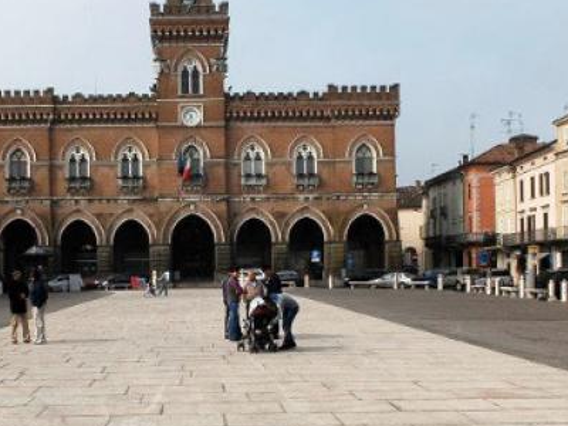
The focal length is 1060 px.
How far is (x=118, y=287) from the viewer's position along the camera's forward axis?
224ft

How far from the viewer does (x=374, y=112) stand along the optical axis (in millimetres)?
75482

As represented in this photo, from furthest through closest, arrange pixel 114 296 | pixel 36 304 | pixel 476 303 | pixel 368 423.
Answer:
pixel 114 296, pixel 476 303, pixel 36 304, pixel 368 423

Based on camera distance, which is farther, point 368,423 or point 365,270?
point 365,270

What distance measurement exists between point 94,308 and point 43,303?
58.3 feet

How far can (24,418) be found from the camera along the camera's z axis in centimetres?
1106

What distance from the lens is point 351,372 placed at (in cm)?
1562

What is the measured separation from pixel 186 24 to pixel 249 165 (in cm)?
1066

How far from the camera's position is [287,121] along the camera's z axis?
7504 centimetres

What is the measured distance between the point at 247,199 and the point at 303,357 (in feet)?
183

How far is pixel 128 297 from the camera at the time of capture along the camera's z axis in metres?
52.6

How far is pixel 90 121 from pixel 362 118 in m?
19.1

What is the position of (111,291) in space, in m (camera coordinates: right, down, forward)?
(-10.43, 4.78, 63.93)

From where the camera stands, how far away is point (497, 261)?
79447mm

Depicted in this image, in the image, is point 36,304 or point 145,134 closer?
point 36,304

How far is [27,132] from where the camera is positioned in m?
73.2

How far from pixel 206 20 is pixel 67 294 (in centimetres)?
2360

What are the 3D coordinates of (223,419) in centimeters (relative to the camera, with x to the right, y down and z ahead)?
(-62, 212, 1095)

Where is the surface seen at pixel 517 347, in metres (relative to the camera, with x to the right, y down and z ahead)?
(4.40, 2.54, 20.72)

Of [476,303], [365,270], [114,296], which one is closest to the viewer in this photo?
[476,303]

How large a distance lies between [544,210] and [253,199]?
19135mm

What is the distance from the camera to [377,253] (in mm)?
76449

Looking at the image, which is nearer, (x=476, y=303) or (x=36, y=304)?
(x=36, y=304)
